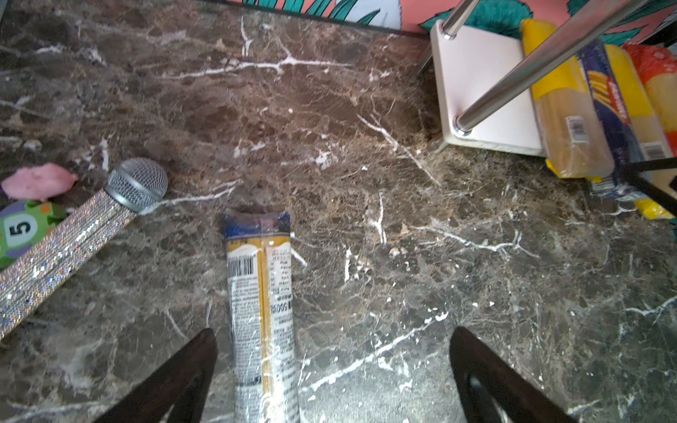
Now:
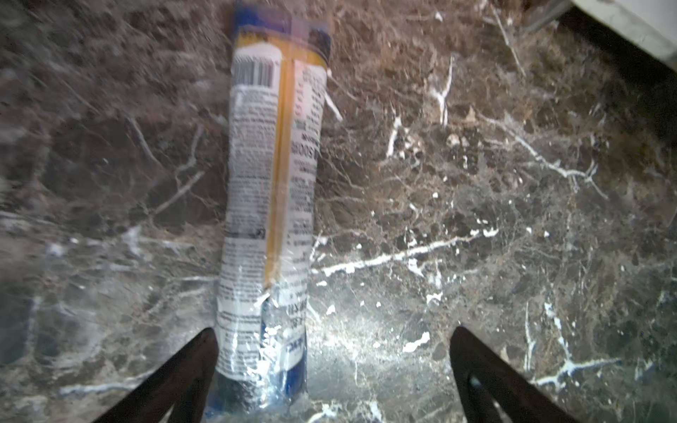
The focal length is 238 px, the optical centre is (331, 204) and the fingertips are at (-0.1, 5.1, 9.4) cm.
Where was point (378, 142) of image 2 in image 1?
[336, 273]
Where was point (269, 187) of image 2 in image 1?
[259, 344]
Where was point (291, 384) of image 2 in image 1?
out of view
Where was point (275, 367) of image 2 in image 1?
out of view
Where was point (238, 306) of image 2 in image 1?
out of view
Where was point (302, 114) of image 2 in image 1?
[275, 283]
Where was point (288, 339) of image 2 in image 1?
out of view
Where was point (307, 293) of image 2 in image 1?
[300, 412]
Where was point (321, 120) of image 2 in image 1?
[290, 277]
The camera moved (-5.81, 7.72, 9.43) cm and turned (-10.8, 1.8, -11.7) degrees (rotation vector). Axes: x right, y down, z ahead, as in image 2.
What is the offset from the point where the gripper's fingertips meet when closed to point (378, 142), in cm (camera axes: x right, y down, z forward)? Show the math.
In image 1: (336, 273)
Lens distortion: small, but non-square pixels can throw off triangulation
Depth by eye ≈ 22.2 cm
Right of the camera ≈ 4.3 cm
Down from the camera ≈ -5.4 cm
Offset = (right, down, depth) - fingertips = (4.3, -5.4, 22.2) - (-0.1, 5.1, 9.4) = (4.4, -10.5, 12.8) cm
Between the fingers? no
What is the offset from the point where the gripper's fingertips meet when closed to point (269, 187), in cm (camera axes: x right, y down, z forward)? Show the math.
In image 1: (259, 344)
Lens distortion: small, but non-square pixels can throw off triangulation
Depth by eye ≈ 16.1 cm
Right of the camera = (x - centre x) × depth / focal length = (269 - 331) × 16.1 / 238 = -4.2 cm
Down from the camera = (y - centre y) × depth / focal length = (187 - 204) × 16.1 / 238 = -1.2 cm
Offset = (right, down, depth) - fingertips = (-4.2, -1.2, 16.1) - (-0.1, 5.1, 9.4) = (-4.1, -6.3, 6.7) cm
Between the fingers? no
